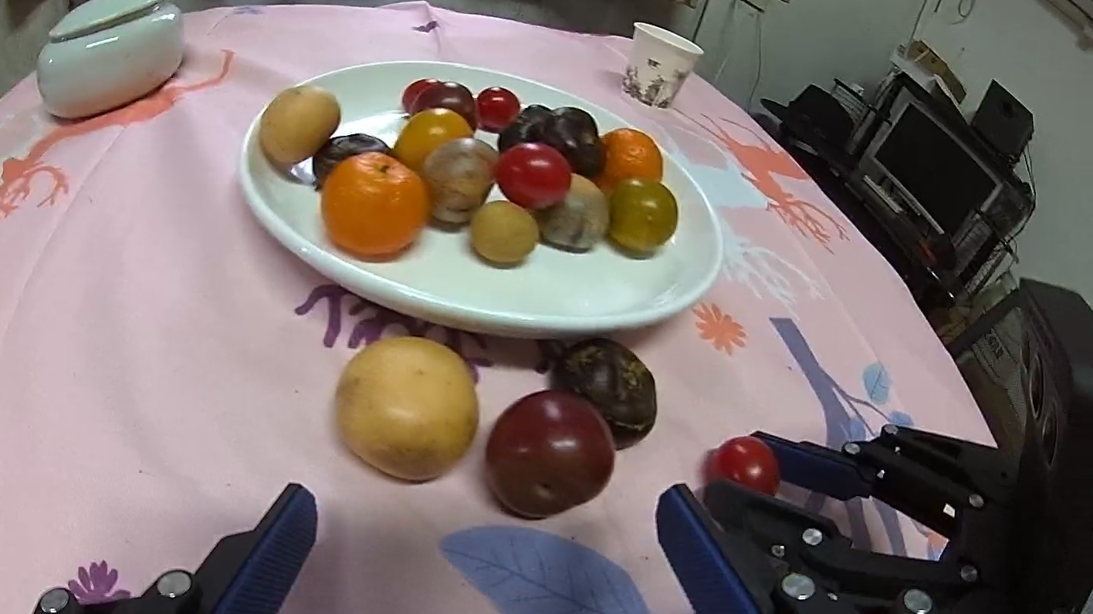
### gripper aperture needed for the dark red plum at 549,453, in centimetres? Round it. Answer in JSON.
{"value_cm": 4}

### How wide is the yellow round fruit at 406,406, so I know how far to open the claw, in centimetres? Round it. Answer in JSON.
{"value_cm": 4}

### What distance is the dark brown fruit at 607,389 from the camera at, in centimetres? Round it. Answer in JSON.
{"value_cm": 16}

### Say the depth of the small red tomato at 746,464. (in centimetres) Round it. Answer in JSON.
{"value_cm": 16}

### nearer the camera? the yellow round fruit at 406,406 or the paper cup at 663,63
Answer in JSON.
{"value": "yellow round fruit"}

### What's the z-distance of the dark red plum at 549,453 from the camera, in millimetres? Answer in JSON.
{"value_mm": 130}

